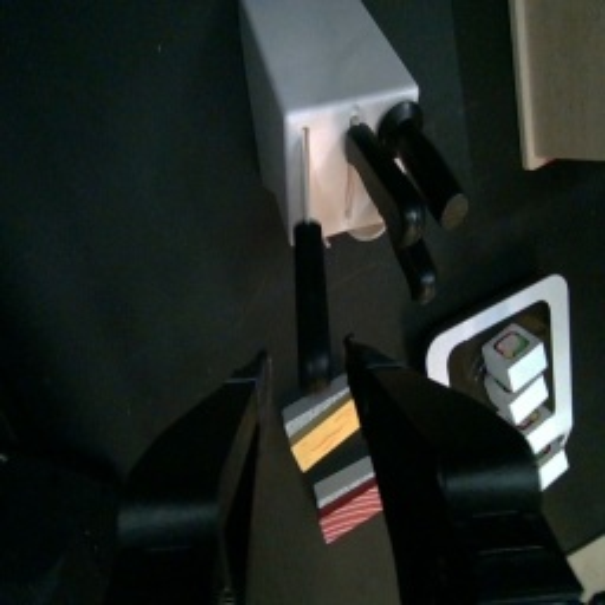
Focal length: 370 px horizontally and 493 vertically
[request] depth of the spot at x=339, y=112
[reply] Roughly 7 inches.
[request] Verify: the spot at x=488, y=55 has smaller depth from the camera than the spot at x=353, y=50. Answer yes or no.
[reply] no
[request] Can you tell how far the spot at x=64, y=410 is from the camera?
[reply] It's roughly 12 inches from the lens.
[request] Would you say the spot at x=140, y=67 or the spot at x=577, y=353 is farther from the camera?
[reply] The spot at x=577, y=353 lies farther out.
